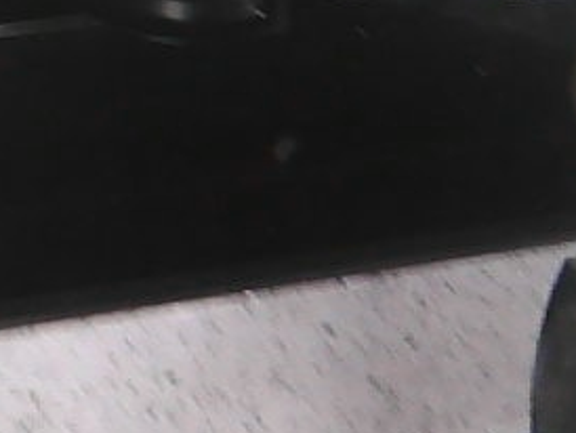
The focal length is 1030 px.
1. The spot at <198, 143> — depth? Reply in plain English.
That's 0.330 m.
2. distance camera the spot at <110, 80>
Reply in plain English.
The depth is 0.338 m.
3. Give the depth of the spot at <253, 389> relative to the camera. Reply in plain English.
Roughly 0.297 m from the viewpoint.
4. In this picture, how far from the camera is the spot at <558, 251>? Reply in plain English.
0.323 m.
